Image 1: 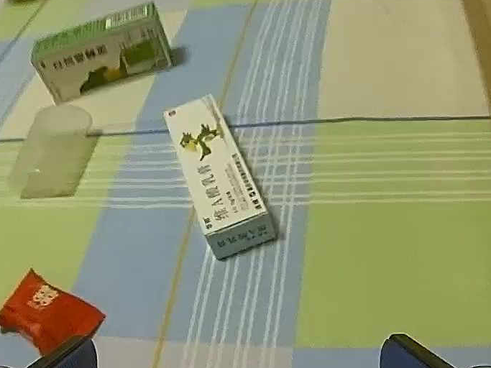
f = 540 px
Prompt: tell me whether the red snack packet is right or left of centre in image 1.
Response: left

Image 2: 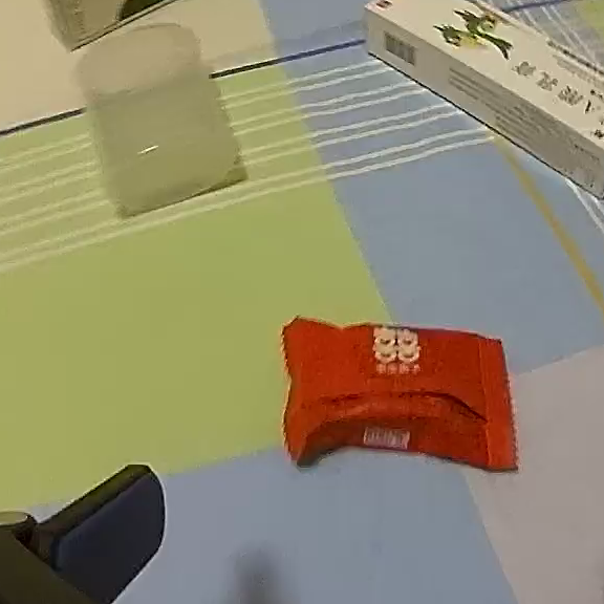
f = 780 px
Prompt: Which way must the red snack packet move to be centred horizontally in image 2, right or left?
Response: left

